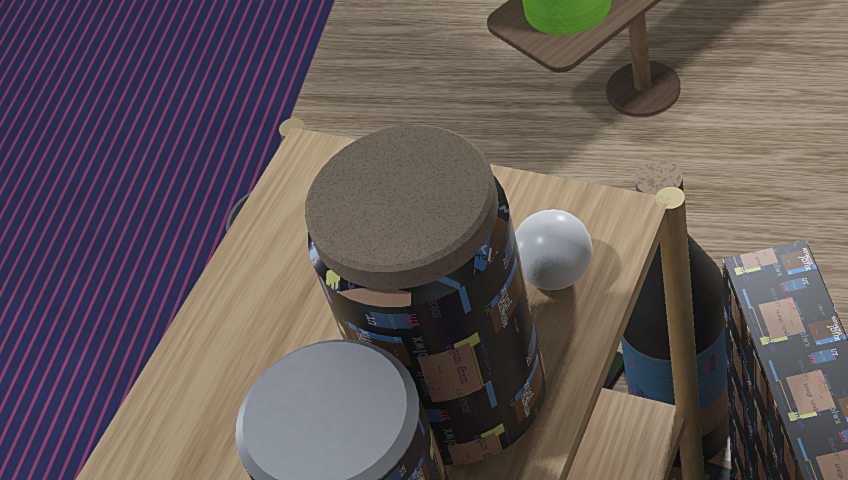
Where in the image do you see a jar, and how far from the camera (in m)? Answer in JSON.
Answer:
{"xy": [432, 280], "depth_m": 0.540}

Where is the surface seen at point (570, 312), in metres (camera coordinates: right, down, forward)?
(0.072, 0.036, 0.687)

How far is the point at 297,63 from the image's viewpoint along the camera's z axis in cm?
248.7

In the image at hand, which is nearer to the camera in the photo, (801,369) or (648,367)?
(801,369)

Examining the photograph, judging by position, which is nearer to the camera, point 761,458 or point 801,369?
point 801,369

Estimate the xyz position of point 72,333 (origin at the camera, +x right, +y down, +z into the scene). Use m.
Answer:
(-0.552, 0.147, 2.185)

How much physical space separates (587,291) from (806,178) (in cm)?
62.2

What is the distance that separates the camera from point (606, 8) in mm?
1192

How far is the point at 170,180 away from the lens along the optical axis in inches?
92.90

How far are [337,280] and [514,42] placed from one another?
0.678 m

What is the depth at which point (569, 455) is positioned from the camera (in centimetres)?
63.8

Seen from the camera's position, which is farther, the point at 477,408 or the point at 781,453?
the point at 781,453

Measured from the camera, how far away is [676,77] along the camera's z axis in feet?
4.429

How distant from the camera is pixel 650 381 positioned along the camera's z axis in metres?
1.009

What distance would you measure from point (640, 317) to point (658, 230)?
0.253 m

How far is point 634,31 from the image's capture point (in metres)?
1.288

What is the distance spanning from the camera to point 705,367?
99.4 cm

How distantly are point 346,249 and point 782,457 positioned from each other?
0.399m
